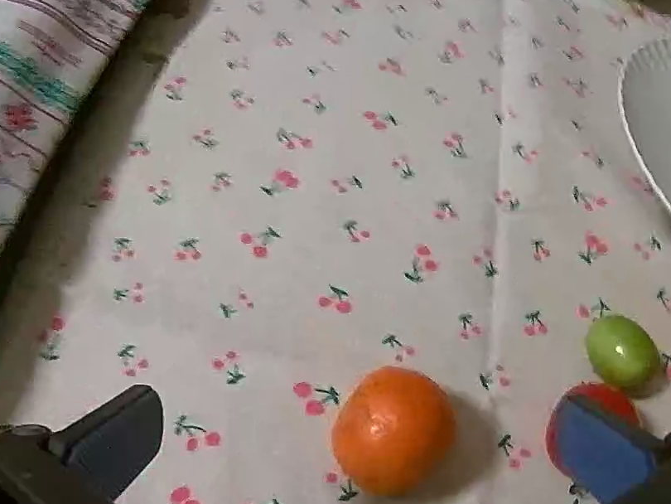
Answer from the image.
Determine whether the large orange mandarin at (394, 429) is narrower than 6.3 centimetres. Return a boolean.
true
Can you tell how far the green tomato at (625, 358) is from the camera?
22.6 centimetres
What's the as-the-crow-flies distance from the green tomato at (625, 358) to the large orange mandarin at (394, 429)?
10.3 centimetres
